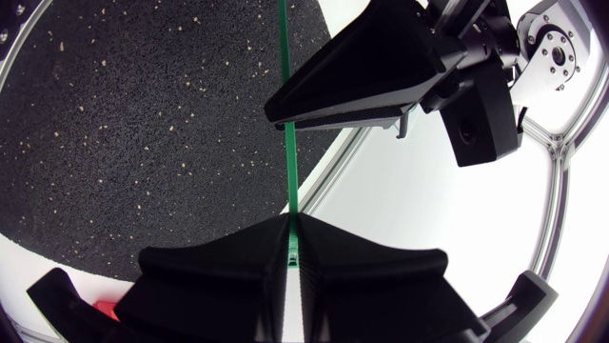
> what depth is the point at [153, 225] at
0.270m
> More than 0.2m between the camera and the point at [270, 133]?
yes
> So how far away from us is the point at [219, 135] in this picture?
0.301m
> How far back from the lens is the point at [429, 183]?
0.541m
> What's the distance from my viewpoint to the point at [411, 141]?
0.619m
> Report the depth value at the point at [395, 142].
0.639m
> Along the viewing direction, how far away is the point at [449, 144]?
0.562m
